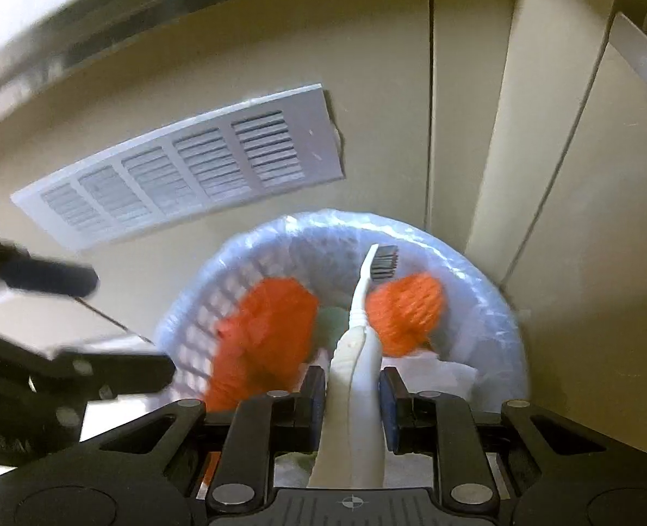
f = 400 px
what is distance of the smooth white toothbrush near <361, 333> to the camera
I'd say 15.1 cm.

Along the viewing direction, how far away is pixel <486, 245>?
About 30.3 cm from the camera.

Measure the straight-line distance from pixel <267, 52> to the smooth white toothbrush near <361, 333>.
Approximately 13.5 cm.

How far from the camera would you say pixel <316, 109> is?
That's 21.1 cm.

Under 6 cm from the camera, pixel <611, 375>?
No.

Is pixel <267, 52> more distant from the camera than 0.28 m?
No.

